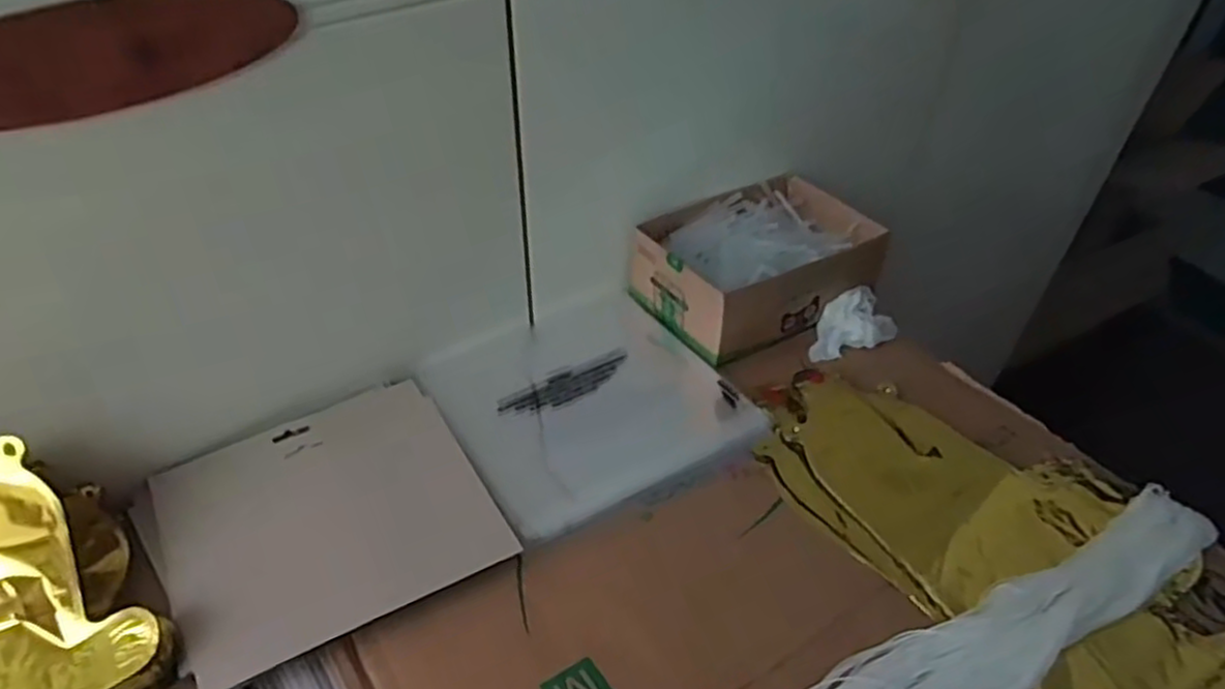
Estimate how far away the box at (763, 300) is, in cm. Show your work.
Opposite edges: (646, 312), (874, 221)
Physical span ≈ 21.6 cm
Apparent span = sqrt((874 - 646)^2 + (312 - 221)^2) = 245 px
Focal length ≈ 750 px
Depth = focal length * physical span / apparent span = 750 * 21.6 / 245 = 66.1 cm
